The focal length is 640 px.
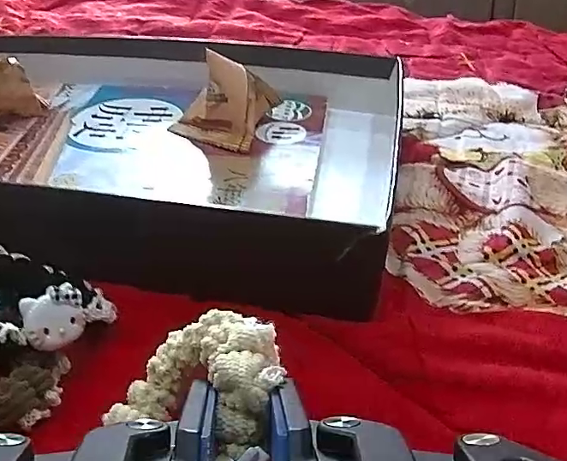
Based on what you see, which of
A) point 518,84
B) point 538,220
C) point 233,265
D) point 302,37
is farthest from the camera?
point 302,37

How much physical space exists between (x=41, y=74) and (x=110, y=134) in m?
0.123

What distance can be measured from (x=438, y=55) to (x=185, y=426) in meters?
0.490

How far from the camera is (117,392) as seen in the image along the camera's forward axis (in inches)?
8.06

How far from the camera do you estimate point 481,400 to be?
0.677 feet

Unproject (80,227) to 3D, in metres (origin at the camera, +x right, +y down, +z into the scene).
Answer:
(-0.080, -0.001, 0.244)

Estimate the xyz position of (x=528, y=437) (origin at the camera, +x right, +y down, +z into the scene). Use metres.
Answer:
(0.082, 0.068, 0.193)

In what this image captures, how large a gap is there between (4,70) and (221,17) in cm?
31.4

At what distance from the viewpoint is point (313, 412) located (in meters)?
0.201

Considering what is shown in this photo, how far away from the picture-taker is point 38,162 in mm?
336

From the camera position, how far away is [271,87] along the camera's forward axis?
15.09 inches

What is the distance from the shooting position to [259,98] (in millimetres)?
371

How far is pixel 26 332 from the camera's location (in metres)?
0.196

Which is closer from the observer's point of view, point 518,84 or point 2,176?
point 2,176

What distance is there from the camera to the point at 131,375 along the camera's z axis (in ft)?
0.693

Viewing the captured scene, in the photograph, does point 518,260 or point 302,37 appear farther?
point 302,37

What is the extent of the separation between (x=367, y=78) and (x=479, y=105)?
0.089 m

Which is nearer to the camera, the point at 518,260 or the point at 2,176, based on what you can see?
the point at 518,260

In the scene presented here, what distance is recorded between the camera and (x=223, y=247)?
23.5cm

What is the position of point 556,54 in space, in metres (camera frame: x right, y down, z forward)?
(0.271, -0.174, 0.576)

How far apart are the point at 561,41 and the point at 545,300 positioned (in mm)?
453

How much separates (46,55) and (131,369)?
31.6 centimetres

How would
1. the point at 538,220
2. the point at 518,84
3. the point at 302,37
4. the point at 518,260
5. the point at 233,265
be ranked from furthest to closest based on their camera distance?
the point at 302,37 → the point at 518,84 → the point at 538,220 → the point at 518,260 → the point at 233,265
